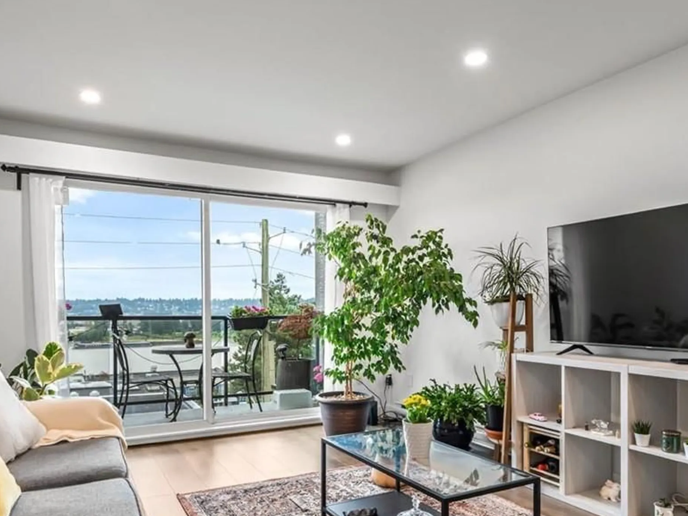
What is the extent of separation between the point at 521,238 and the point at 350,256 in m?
1.26

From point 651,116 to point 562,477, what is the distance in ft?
6.58

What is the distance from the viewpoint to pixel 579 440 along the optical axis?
290 centimetres

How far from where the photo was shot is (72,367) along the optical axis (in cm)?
312

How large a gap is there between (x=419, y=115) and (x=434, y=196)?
0.93 m

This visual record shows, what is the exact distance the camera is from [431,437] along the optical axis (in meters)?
2.39

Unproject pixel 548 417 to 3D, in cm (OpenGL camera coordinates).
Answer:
(121, -98, -312)

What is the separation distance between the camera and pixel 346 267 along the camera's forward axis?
13.8ft

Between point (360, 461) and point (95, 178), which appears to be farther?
point (95, 178)

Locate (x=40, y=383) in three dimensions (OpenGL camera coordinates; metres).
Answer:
(-1.82, -0.77, -3.03)

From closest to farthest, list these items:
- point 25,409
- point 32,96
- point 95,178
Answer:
point 25,409
point 32,96
point 95,178

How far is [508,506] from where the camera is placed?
2695 millimetres

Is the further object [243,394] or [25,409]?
[243,394]

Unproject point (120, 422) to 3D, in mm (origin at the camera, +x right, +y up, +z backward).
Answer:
(-1138, -850, -2569)

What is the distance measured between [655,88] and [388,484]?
2.55 meters

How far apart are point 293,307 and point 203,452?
155 centimetres

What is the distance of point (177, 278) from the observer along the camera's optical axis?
14.0ft

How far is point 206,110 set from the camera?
3.63 metres

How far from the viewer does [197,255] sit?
14.3 feet

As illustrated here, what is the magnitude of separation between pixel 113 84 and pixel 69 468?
225 cm

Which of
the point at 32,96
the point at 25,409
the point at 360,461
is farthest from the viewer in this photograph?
the point at 32,96

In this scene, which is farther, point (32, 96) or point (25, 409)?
point (32, 96)

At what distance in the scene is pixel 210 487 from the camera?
296 centimetres
